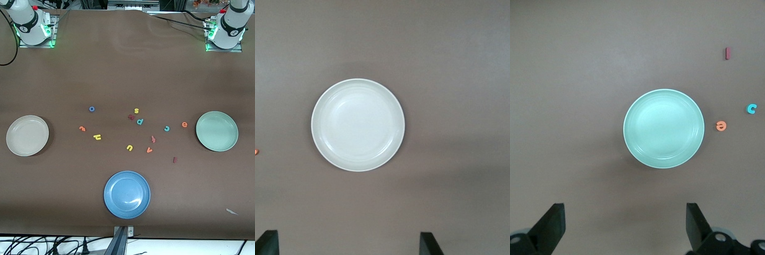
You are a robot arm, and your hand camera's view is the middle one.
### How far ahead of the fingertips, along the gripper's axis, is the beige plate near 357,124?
About 37.6 centimeters.

